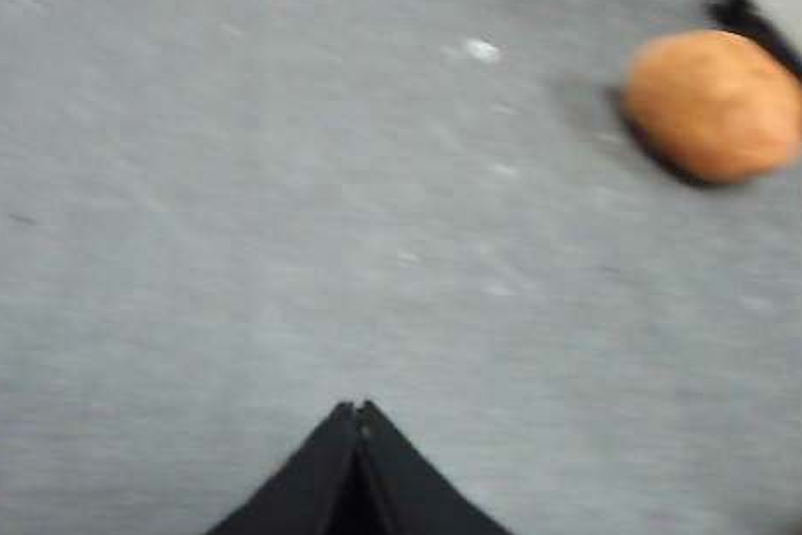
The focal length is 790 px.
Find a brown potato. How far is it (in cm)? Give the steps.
Pixel: (714, 103)
Edges: (640, 51), (792, 159)
Apparent span = √((792 - 640)² + (159 - 51)²) = 186 px
Actual span ≈ 8.7 cm
Depth = focal length · actual span / apparent span = 790 · 8.7 / 186 = 37.0 cm
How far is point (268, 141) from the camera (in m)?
0.33
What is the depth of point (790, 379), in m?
0.29
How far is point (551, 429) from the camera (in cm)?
24.7
